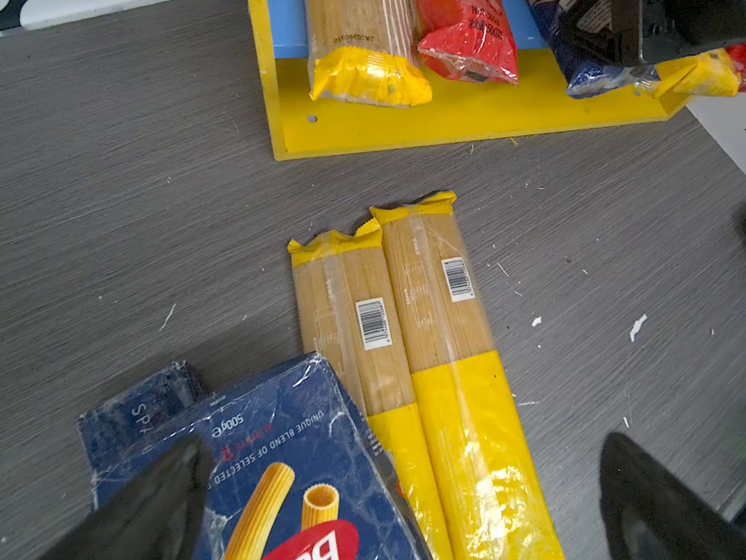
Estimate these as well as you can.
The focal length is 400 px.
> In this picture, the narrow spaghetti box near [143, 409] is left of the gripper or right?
left
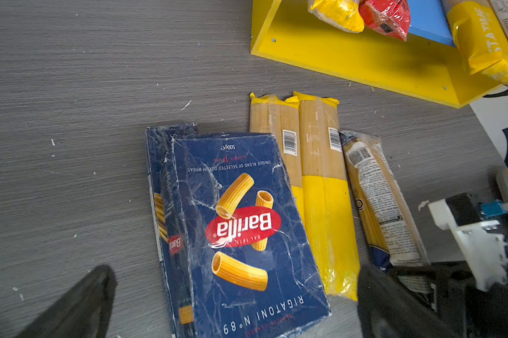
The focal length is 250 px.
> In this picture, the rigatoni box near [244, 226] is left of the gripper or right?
right
